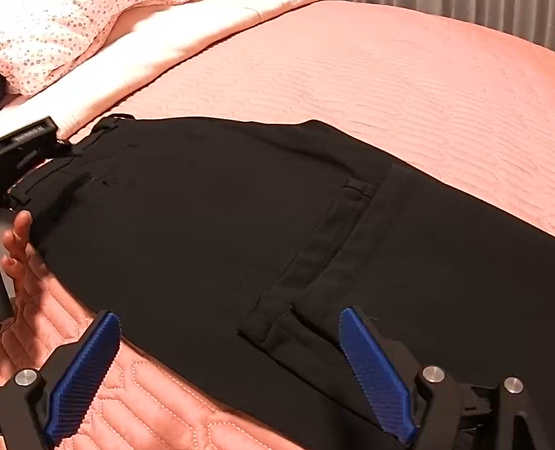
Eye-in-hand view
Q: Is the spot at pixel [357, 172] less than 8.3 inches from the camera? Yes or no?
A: no
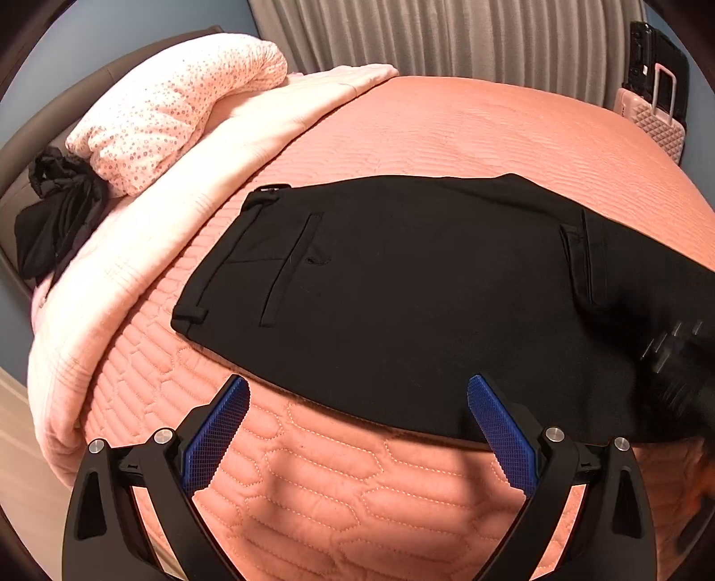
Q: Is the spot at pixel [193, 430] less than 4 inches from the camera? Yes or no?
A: yes
